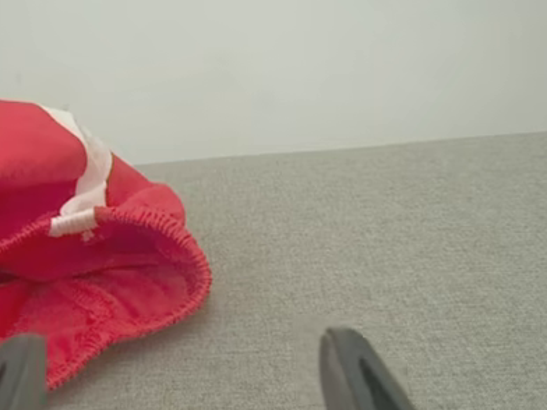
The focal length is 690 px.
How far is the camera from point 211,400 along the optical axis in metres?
0.242

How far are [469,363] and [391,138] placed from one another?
44.2 centimetres

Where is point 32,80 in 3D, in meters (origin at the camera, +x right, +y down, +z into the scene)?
(-0.219, -0.113, 0.637)

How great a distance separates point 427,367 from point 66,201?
16.2cm

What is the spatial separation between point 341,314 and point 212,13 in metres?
0.409

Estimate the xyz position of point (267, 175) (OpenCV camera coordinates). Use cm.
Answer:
(-0.4, -1.8, 45.3)

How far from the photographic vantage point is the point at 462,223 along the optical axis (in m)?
0.366

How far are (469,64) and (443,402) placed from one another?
47.9cm

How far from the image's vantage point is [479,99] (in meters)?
0.677

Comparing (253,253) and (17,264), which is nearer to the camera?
(17,264)

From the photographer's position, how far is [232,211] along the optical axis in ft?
1.272

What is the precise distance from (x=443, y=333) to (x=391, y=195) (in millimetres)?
141

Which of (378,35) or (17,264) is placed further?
(378,35)

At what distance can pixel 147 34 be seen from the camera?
63.3 centimetres

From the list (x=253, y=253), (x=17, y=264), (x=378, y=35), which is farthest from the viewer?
(x=378, y=35)

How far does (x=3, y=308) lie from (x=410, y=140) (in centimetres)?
49.6

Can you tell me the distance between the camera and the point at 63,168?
287mm

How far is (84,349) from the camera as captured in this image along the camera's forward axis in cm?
24.3

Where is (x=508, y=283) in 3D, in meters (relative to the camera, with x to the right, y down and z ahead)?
(0.103, 0.035, 0.310)

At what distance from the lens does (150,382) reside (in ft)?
0.820

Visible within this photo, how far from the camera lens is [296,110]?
0.667m

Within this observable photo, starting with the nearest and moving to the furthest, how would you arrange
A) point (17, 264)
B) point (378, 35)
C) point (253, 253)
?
point (17, 264) < point (253, 253) < point (378, 35)
